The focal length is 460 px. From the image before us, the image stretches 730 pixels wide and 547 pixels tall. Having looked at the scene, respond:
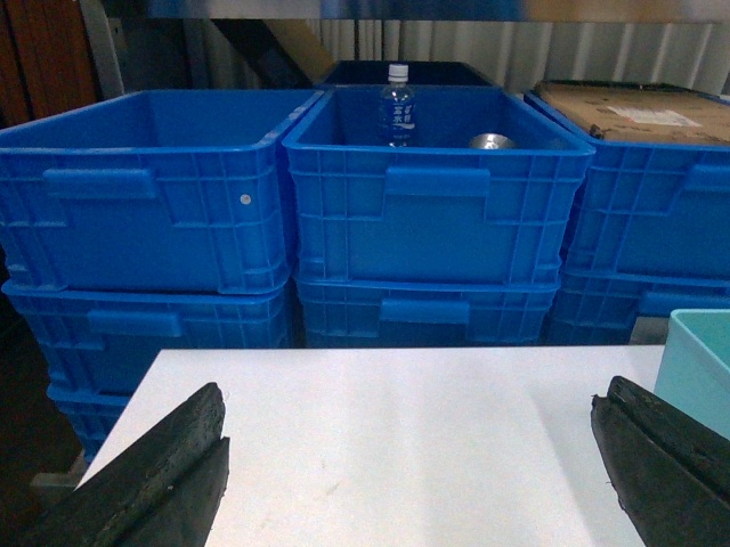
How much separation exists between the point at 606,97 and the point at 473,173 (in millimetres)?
471

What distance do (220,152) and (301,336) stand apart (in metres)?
0.274

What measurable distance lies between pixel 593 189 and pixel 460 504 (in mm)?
367

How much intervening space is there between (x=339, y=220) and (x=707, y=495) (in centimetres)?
44.4

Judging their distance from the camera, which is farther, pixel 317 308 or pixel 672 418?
pixel 317 308

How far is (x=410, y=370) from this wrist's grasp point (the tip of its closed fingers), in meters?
0.392

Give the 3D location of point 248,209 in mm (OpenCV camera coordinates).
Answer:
(-126, -75, 455)

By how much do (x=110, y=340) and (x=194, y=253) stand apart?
0.165 meters

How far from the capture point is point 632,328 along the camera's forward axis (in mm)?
590

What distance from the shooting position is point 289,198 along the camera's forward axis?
520mm

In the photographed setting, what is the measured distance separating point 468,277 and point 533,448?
0.202 meters

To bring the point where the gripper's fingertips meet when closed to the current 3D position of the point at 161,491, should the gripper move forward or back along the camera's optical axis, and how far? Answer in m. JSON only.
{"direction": "back", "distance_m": 0.025}

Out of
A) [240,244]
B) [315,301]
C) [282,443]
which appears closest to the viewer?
[282,443]

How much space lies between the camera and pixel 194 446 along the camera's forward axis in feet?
0.280

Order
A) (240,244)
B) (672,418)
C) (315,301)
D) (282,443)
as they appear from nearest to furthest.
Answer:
(672,418), (282,443), (240,244), (315,301)

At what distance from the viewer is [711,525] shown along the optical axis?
0.074m

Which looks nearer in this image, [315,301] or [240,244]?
[240,244]

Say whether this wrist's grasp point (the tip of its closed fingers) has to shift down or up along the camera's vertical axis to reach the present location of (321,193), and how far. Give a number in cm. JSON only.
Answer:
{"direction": "up", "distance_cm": 11.8}

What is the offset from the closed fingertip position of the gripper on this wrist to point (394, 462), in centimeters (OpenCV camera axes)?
(0.7, 12.7, 28.9)

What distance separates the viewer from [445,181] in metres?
0.453

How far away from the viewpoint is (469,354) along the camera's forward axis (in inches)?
20.00

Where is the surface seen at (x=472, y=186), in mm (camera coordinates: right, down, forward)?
(96, -98, 456)

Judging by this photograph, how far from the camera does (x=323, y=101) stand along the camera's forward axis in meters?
0.686

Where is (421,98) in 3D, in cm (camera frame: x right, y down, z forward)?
(8.0, -32.9, 80.8)

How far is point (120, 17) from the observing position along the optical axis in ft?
2.509

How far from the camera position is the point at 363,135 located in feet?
2.740

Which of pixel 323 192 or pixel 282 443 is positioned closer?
pixel 282 443
